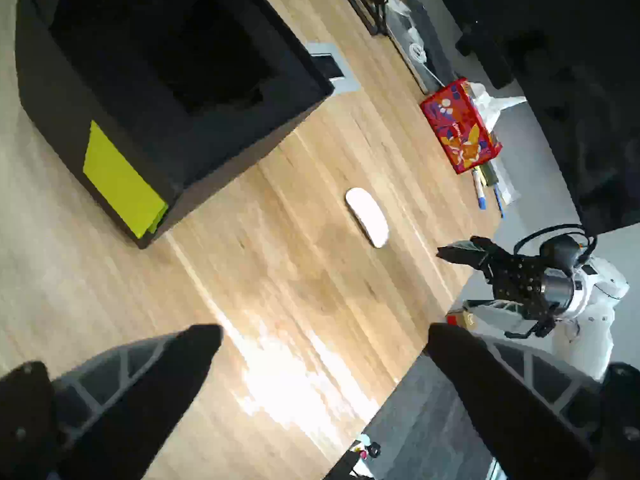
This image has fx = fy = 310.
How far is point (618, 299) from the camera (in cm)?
36.8
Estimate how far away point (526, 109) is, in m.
1.013
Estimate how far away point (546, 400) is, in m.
0.060
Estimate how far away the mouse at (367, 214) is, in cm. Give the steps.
Actual span ≈ 11.7 cm
Endpoints: (351, 188), (386, 243)
Span in the image = √((386 - 351)² + (243 - 188)²) = 65 px
Depth = focal length × actual span / span in the image = 310 × 11.7 / 65 = 55.8 cm
